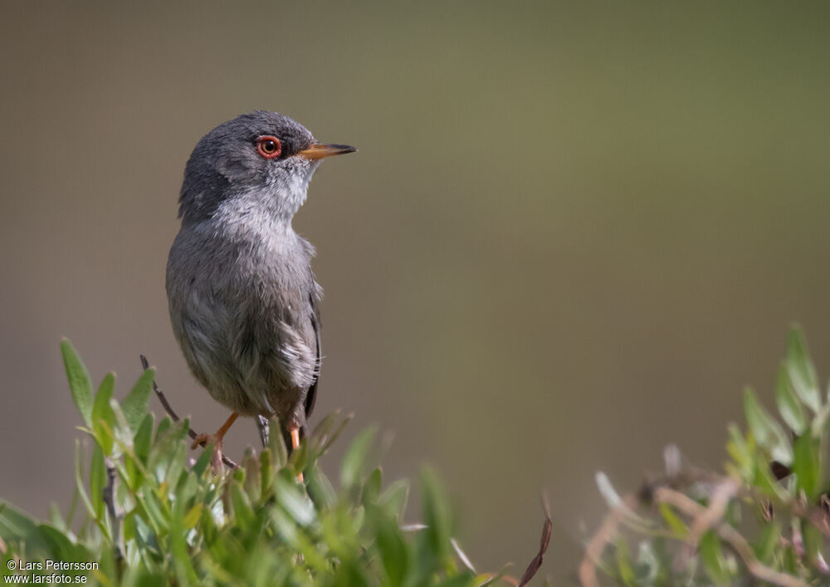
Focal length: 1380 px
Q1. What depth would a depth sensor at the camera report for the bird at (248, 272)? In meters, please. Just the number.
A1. 0.283

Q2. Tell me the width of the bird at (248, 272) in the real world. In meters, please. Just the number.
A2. 0.031

